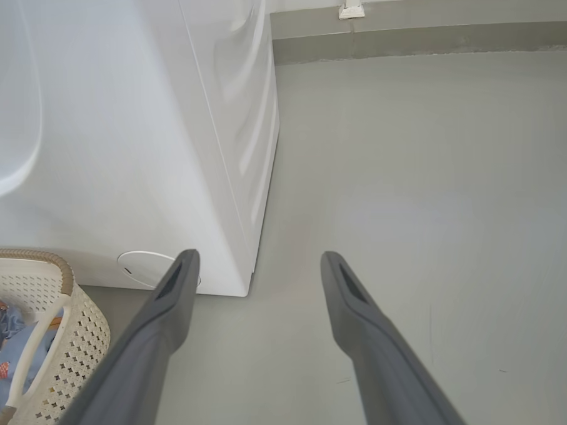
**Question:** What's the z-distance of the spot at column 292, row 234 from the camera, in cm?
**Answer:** It's roughly 50.1 cm from the lens.

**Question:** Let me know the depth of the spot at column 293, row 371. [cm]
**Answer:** Somewhere near 36.9 cm.

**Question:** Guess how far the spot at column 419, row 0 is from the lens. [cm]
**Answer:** The depth is 91.8 cm.

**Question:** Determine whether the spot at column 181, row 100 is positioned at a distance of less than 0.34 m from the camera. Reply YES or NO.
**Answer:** YES

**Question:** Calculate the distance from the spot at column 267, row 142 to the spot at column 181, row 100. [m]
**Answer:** 0.331 m

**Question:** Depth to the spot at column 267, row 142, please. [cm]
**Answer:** About 52.4 cm.

